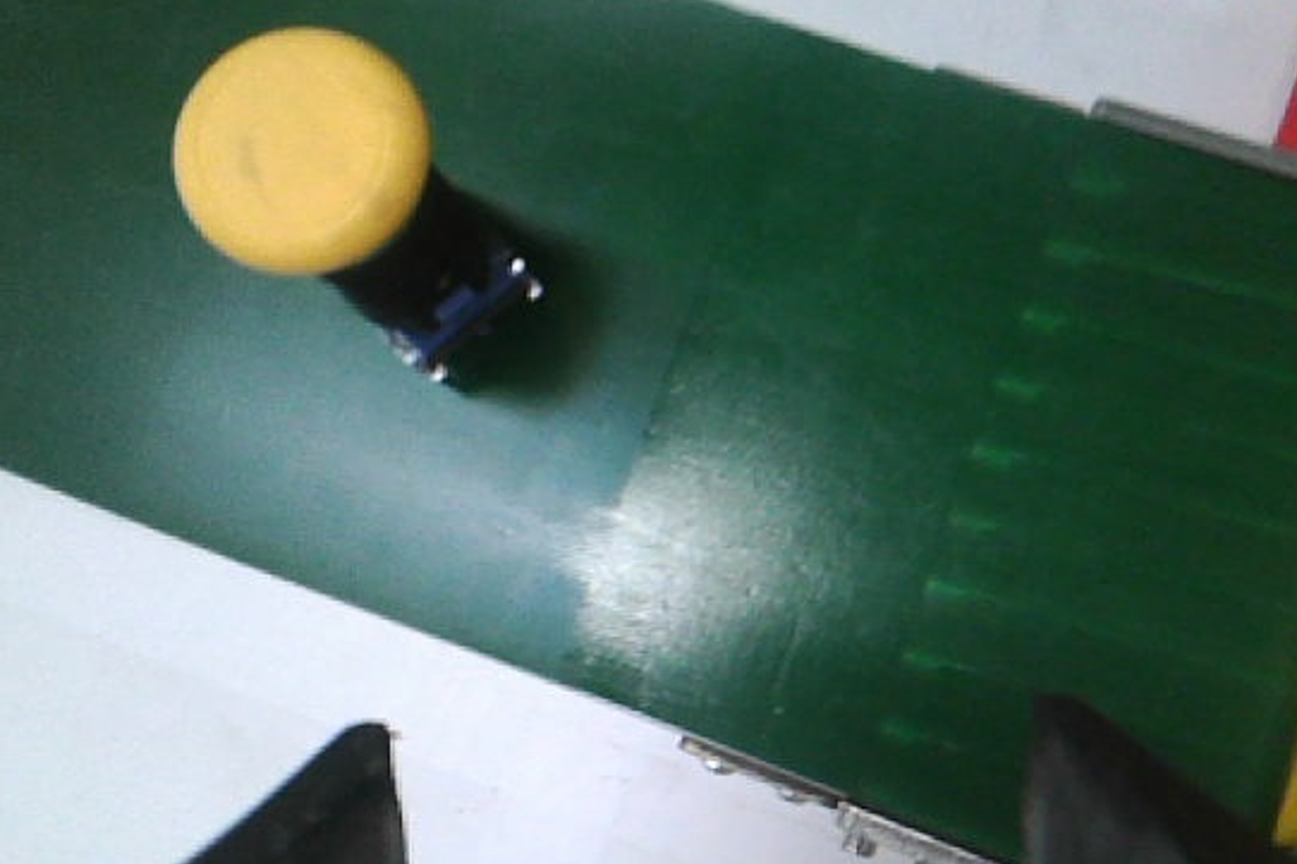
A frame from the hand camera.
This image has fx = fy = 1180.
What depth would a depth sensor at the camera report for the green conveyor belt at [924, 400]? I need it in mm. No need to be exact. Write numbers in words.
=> two hundred thirty-six millimetres
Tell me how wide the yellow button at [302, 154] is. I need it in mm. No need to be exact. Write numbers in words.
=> thirty-seven millimetres
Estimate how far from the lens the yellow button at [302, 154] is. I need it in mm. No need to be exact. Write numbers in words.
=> one hundred seventy-three millimetres
